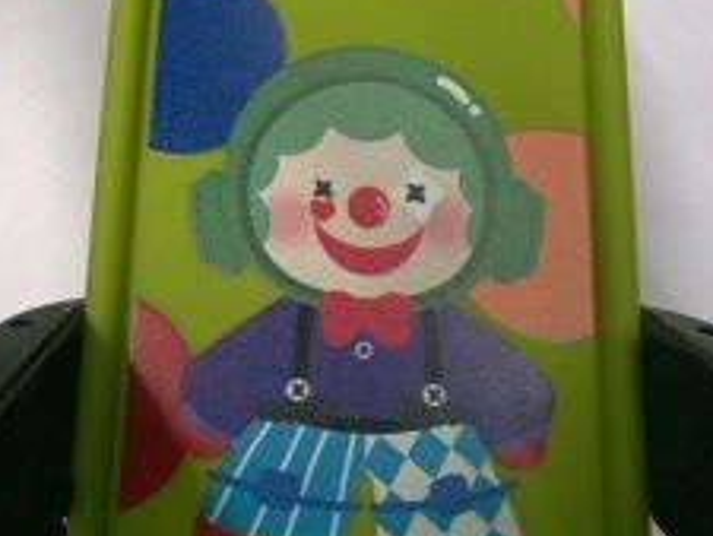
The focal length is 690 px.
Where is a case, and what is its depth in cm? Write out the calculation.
Position in the image: (359, 302)
Endpoints: (90, 288), (635, 288)
Apparent size = 635 - 90 = 545 px
Real size ≈ 6.6 cm
Distance = focal length · real size / apparent size = 690 · 6.6 / 545 = 8.4 cm
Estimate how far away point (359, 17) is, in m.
0.09
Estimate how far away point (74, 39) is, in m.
0.16
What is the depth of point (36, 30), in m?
0.16
